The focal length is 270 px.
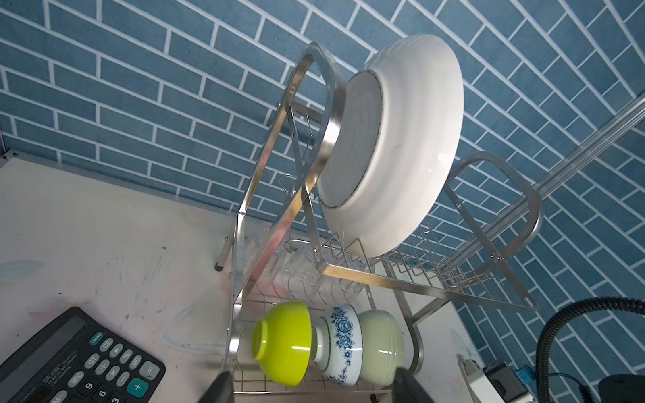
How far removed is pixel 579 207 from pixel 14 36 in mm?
1196

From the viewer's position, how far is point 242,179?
627 millimetres

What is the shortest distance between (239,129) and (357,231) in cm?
39.7

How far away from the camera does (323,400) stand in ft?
1.468

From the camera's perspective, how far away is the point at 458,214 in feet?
2.771

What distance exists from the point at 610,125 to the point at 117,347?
3.622ft

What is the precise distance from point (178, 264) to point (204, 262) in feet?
0.158

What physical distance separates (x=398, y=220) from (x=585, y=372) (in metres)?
0.761

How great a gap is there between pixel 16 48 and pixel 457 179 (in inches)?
35.69

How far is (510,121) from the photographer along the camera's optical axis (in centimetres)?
66.2

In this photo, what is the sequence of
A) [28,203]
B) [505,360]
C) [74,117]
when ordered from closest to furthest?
[28,203]
[74,117]
[505,360]

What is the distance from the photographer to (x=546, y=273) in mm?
748

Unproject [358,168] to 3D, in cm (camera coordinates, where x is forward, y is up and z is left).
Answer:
(24.4, 2.6, -3.1)

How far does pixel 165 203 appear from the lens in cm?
56.5

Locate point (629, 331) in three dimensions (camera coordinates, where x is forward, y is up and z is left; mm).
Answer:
(587, -260, -656)

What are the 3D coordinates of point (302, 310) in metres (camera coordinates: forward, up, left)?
(0.370, -0.145, 0.029)

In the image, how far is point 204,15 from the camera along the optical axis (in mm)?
432

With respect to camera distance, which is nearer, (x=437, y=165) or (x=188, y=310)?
(x=437, y=165)

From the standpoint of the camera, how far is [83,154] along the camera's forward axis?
52.8 centimetres

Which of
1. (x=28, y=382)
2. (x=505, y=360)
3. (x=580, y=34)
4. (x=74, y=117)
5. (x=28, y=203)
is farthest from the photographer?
(x=505, y=360)

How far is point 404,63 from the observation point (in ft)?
0.754

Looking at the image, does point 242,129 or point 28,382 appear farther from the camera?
point 242,129
